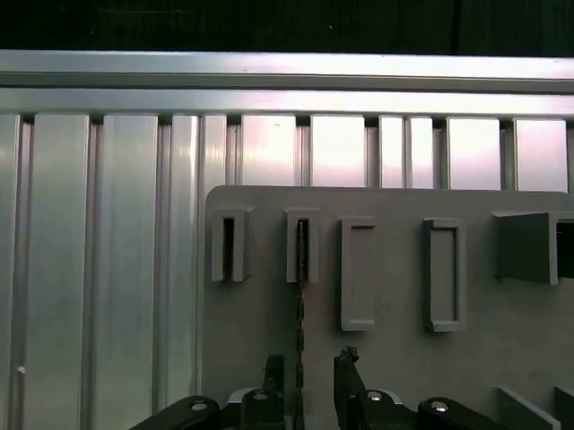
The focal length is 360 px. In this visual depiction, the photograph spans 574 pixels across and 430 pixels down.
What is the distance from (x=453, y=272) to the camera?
7.28 inches

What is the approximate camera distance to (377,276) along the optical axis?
193 millimetres

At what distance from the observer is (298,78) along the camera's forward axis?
0.203 m

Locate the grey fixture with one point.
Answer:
(394,357)

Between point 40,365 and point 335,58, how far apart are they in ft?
0.782

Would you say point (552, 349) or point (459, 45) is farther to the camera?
point (459, 45)

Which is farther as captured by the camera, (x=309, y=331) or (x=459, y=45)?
(x=459, y=45)

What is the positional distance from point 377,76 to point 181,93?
112 millimetres

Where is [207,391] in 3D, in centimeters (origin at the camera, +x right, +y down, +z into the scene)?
(-4.2, 9.2, 19.0)

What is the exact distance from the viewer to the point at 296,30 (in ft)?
3.302

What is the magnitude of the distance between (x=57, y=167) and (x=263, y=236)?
12.3 centimetres

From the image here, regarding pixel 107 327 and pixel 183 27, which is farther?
pixel 183 27

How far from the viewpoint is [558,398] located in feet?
0.621

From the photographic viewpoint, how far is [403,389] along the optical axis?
7.51 inches

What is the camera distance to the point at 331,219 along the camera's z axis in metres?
0.193

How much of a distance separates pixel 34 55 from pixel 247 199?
14.8cm

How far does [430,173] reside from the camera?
20.3cm

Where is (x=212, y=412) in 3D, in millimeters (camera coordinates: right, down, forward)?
(-23, 59, 108)
